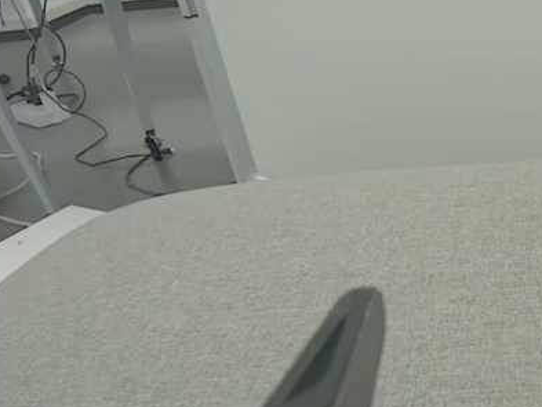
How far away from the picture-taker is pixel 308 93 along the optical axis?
27.18 inches

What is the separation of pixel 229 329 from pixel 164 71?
1.821m

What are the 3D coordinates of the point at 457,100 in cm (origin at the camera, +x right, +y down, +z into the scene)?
(17.2, -10.1, 63.1)

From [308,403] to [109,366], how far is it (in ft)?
0.853

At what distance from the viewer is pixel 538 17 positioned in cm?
56.5

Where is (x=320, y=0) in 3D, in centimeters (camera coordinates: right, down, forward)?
(4.6, -18.3, 64.0)

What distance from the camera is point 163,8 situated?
2766 mm

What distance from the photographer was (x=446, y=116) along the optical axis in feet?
2.112

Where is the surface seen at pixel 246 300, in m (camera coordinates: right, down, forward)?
(-0.011, 0.046, 0.340)

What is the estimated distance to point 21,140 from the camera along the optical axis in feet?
4.343

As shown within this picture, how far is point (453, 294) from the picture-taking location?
29.4 cm

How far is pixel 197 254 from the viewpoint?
40.0 centimetres

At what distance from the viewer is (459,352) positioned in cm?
26.0

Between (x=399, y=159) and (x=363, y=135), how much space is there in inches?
1.66

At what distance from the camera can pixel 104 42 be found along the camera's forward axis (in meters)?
2.545

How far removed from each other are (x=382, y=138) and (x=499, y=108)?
12.3 cm
